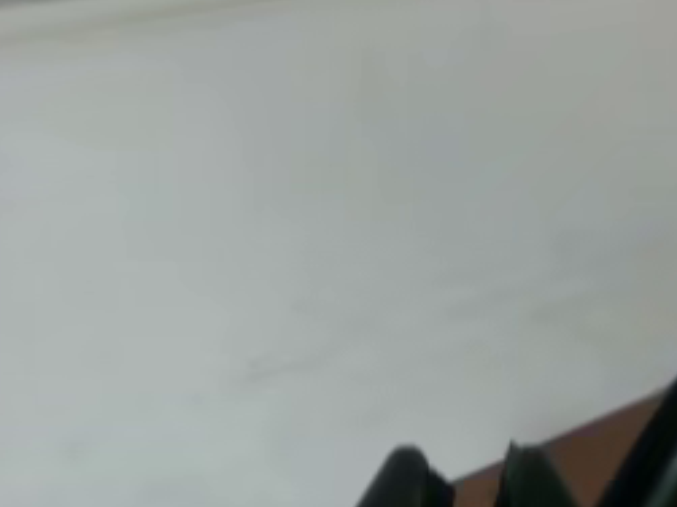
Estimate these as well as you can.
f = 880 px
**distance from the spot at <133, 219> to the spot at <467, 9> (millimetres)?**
197

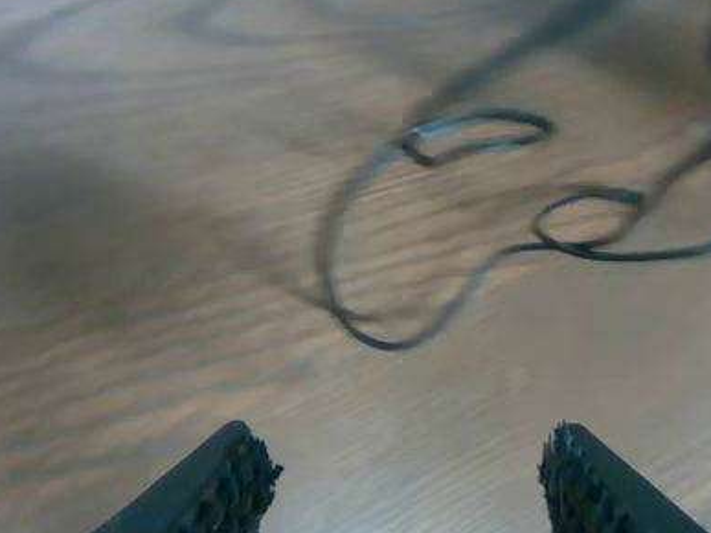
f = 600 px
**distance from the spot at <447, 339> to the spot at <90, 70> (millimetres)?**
271

